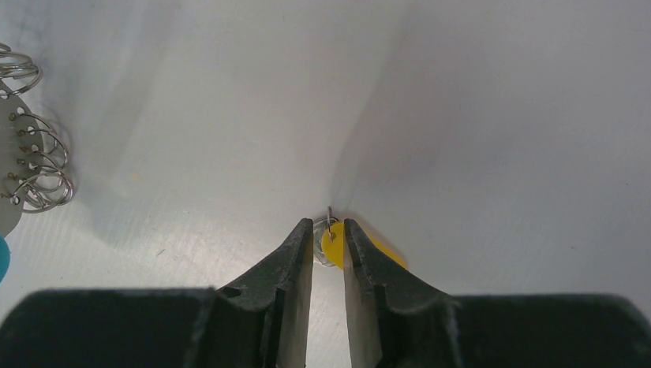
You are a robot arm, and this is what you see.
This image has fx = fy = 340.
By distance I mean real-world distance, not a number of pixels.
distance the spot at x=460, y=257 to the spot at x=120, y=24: 20.3 cm
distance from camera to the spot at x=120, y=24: 16.6 cm
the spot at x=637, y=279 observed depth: 16.6 cm
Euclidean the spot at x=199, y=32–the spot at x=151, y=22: 2.4 cm
